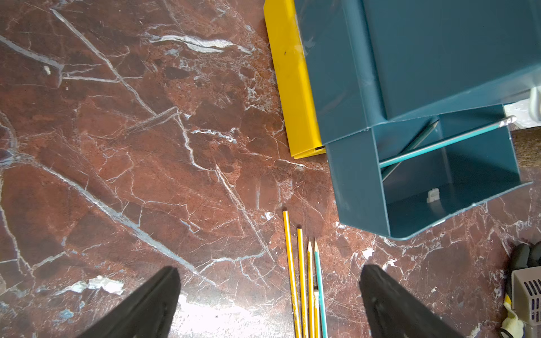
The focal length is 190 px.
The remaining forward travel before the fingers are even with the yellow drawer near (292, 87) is 0.172m.
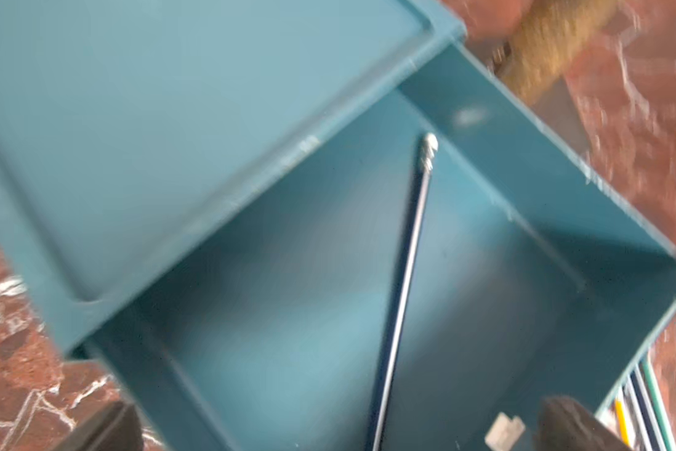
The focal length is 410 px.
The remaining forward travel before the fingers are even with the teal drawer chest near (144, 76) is 0.103m.
